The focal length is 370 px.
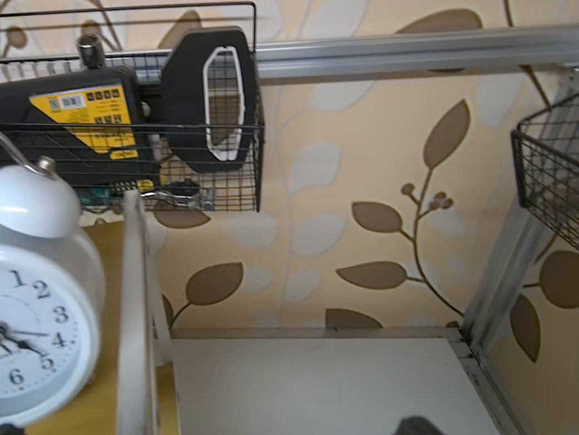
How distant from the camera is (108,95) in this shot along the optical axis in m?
0.281

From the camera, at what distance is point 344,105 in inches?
19.05

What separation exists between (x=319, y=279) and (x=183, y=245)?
0.718 ft

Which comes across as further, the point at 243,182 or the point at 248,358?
the point at 248,358

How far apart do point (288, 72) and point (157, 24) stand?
0.157 metres

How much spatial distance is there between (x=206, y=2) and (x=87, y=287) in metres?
0.362

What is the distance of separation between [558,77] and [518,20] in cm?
8.7

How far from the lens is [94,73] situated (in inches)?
10.84

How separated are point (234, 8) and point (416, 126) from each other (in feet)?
0.840

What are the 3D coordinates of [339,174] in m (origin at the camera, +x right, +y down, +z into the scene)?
(0.060, -0.053, 0.527)

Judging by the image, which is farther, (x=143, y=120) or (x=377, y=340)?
(x=377, y=340)

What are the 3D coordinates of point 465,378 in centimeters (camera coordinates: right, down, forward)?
(24.1, 21.6, 59.7)

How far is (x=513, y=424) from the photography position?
569 mm

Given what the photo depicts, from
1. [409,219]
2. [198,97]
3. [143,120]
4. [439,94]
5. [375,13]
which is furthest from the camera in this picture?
[409,219]

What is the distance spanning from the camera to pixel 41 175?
131 millimetres

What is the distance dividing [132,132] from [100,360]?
0.596ft

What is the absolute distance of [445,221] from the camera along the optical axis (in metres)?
0.586

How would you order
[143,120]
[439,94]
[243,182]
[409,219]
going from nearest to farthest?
[143,120], [243,182], [439,94], [409,219]

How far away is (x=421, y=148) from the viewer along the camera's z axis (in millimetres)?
526

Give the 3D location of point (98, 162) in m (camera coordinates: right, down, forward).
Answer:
(-0.167, -0.046, 0.301)

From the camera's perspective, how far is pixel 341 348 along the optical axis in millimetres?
619

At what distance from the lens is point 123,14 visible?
39.8 centimetres

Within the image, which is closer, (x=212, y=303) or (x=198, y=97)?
(x=198, y=97)
